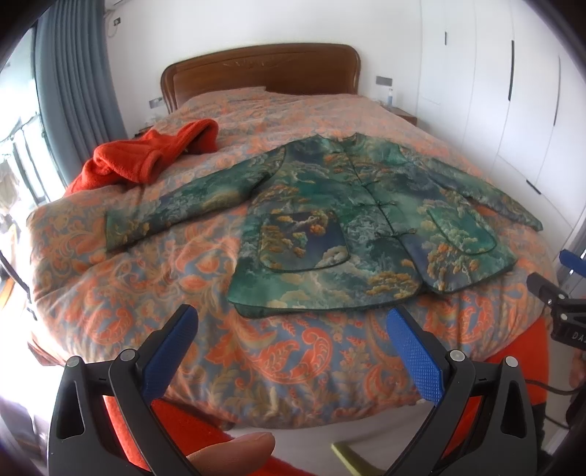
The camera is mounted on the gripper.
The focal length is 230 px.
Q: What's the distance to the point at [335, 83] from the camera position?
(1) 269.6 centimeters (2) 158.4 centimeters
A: 2
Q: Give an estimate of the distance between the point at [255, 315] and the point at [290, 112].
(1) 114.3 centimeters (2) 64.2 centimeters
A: 1
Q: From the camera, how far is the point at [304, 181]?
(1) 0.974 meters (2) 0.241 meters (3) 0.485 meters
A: 3
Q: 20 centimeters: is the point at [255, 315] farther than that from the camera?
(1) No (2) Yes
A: 2
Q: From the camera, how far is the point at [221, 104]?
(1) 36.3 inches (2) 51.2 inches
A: 2
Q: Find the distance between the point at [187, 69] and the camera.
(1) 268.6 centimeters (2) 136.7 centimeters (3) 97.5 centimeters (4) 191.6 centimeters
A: 2
